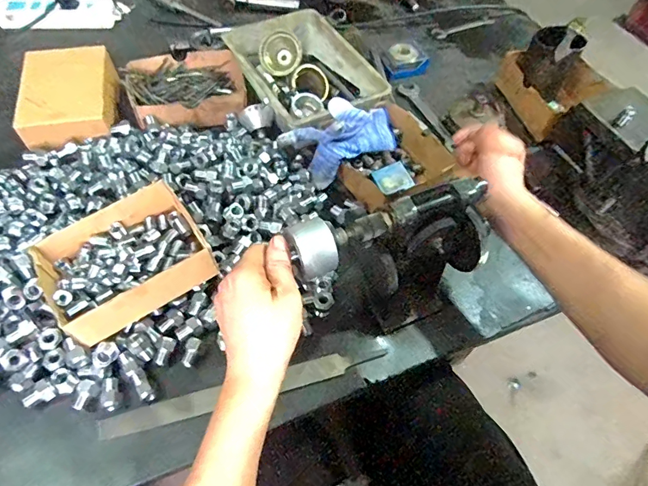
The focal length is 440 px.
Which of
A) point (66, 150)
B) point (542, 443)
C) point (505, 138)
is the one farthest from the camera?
point (542, 443)

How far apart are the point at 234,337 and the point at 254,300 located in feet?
0.106

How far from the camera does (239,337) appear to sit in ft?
1.038

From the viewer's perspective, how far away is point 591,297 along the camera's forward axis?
0.420 meters

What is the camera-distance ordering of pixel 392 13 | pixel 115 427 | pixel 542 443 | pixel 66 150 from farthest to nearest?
1. pixel 542 443
2. pixel 392 13
3. pixel 66 150
4. pixel 115 427

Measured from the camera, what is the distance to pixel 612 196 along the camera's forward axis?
600mm

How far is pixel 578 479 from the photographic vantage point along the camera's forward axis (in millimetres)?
1003

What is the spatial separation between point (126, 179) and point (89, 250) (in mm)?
133

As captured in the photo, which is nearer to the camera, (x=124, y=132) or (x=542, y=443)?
(x=124, y=132)

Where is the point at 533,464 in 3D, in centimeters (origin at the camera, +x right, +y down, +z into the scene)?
(49.1, 52.2, 102.6)

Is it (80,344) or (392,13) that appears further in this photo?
(392,13)

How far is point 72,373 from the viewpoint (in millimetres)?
422

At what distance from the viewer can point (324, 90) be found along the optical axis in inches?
27.47

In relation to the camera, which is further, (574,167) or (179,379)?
(574,167)

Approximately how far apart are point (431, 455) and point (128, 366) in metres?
0.382

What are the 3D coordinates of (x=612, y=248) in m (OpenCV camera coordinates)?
(0.385, 0.008, 0.604)

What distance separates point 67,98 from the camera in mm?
604

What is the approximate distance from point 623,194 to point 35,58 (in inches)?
33.12

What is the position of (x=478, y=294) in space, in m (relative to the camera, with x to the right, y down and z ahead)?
(0.190, 0.064, 0.545)

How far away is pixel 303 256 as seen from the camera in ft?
1.126

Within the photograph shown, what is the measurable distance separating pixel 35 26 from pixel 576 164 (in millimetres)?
945

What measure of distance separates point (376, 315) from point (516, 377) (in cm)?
80.9

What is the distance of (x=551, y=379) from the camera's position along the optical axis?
1.110 metres
